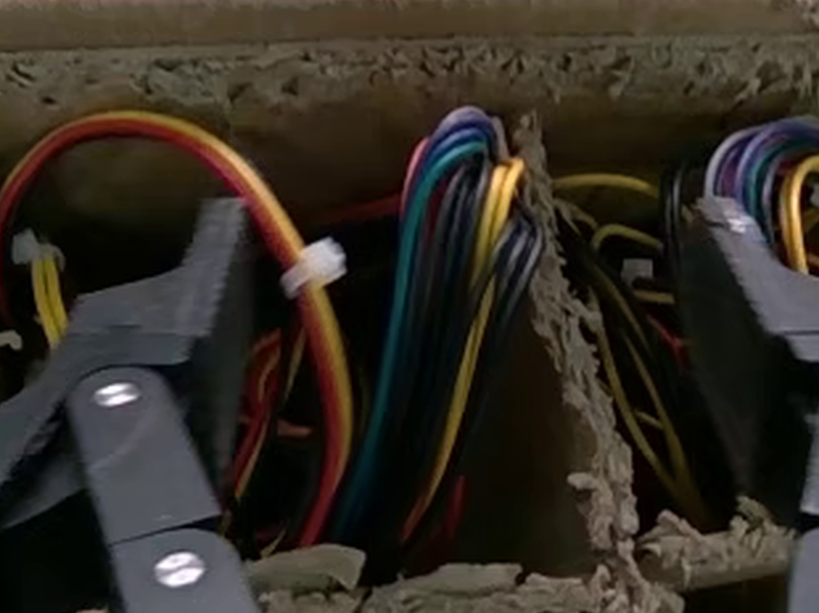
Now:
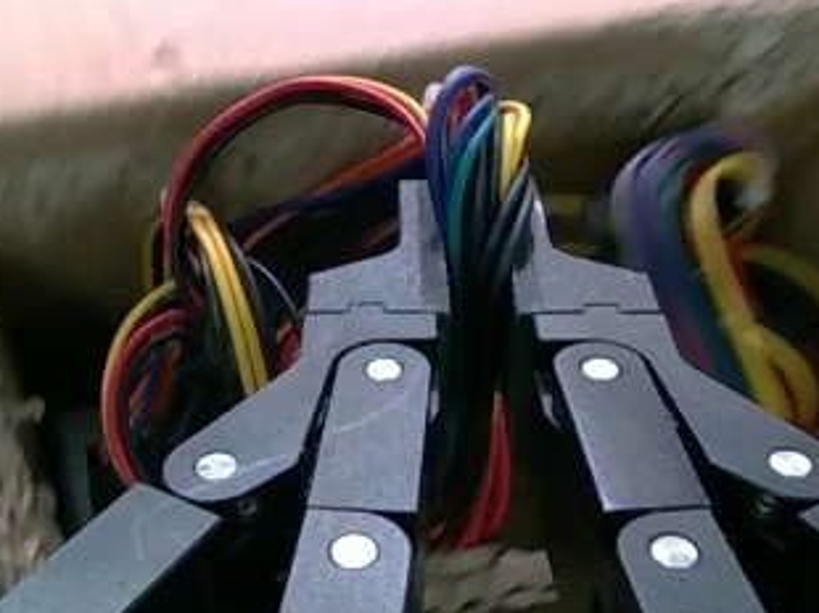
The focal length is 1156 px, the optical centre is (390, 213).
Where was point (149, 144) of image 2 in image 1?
[182, 48]
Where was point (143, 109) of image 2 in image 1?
[180, 6]
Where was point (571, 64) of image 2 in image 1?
[667, 25]
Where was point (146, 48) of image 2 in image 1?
out of view
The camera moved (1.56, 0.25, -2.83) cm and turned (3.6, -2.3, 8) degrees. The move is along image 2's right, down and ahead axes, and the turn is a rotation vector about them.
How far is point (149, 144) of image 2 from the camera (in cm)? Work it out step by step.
In image 1: (182, 48)
Lens distortion: small
With the camera's turn undone = (182, 48) rotated by (-3.6, 2.3, -8) degrees = (215, 149)
Parallax in x = 215 − 149 = 66 px
Pixels from centre = 215 − 390 = -175 px
Depth = (focal length × move right − pixels from centre × move ahead) / parallax = (1156 × 1.56 − (-175) × (-2.83)) / 66 = (1803.36 − 495.25) / 66 = 1308.11 / 66 = 19.8 cm
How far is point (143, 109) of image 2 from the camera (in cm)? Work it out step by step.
In image 1: (180, 6)
Lens distortion: small
With the camera's turn undone = (180, 6) rotated by (-3.6, 2.3, -8) degrees = (208, 109)
Parallax in x = 208 − 143 = 65 px
Pixels from centre = 208 − 390 = -182 px
Depth = (focal length × move right − pixels from centre × move ahead) / parallax = (1156 × 1.56 − (-182) × (-2.83)) / 65 = (1803.36 − 515.06) / 65 = 1288.3 / 65 = 19.8 cm
